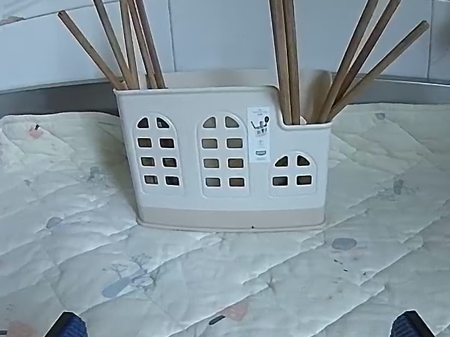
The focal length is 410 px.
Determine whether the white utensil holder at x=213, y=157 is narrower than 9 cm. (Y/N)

N

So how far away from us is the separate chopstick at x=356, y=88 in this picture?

31.6 cm

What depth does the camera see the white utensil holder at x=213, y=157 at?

36.3 cm

